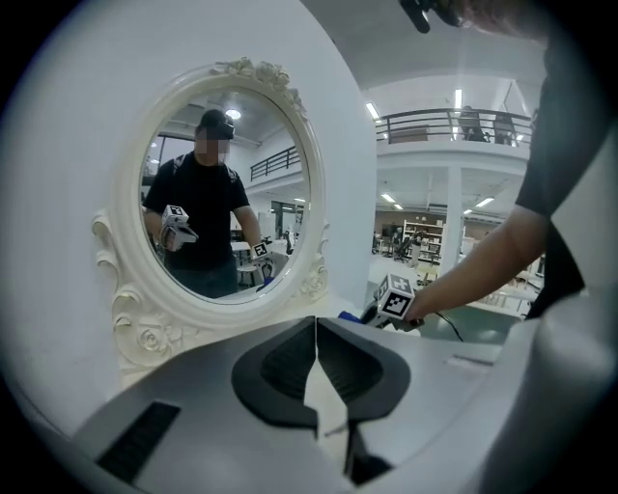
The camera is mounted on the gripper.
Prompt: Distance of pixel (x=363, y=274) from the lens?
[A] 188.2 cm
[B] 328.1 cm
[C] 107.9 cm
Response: [C]

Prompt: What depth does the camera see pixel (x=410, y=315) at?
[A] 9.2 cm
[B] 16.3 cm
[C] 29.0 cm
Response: [C]

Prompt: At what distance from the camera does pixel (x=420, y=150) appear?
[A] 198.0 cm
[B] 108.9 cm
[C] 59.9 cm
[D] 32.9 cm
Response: [A]

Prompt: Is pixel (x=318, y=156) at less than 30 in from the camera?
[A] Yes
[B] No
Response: [A]

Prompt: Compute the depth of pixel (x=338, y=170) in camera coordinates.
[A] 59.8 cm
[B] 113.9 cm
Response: [A]

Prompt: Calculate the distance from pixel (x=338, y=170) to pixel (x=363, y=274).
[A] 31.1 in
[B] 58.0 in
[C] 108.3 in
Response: [A]

